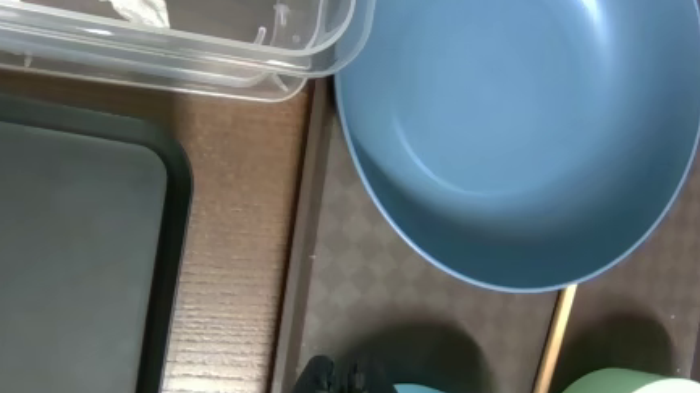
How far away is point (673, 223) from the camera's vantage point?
1.114 feet

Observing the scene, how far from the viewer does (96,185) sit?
0.23 metres

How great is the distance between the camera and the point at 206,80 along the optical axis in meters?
0.24

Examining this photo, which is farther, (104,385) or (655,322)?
(655,322)

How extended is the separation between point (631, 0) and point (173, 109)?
0.793 ft

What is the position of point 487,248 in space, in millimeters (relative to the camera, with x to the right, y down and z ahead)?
(70, 27, 270)

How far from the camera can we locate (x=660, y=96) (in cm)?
28.3

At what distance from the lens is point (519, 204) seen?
293 millimetres

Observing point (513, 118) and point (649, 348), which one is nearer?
point (513, 118)

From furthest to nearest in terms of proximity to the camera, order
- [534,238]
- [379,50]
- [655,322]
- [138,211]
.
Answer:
[655,322]
[534,238]
[379,50]
[138,211]

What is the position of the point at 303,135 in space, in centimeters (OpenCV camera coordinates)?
(-2.3, -3.0, 26.0)

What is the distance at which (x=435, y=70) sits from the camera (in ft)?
0.90

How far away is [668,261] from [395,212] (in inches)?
8.38

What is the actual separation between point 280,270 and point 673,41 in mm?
235

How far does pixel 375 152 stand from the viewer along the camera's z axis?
26.1cm

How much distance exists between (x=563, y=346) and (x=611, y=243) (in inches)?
3.26

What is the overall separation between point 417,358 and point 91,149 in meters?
0.20

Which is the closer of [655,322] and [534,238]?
[534,238]

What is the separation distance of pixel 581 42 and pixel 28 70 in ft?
0.91

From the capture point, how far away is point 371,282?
276mm

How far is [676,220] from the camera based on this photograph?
0.34 metres

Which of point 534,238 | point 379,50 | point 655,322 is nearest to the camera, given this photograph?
point 379,50

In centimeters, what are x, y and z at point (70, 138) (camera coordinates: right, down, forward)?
(-12.3, -2.5, 22.6)
